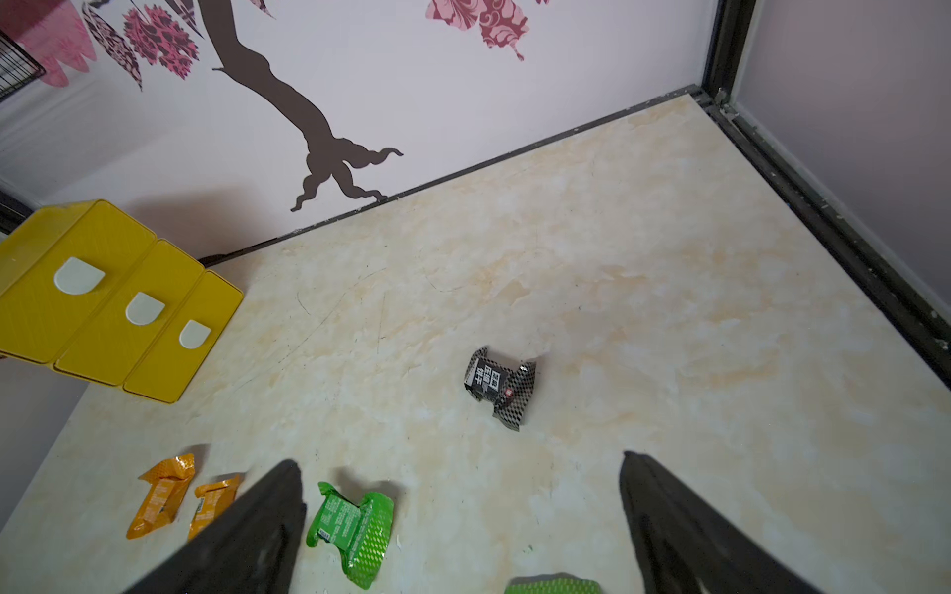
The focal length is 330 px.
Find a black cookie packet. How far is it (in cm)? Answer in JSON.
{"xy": [497, 384], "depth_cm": 33.3}
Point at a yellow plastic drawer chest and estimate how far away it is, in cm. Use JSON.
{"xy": [117, 312], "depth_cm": 44.3}
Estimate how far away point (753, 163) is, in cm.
40.6
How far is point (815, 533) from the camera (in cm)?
22.4
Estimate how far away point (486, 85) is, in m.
0.51
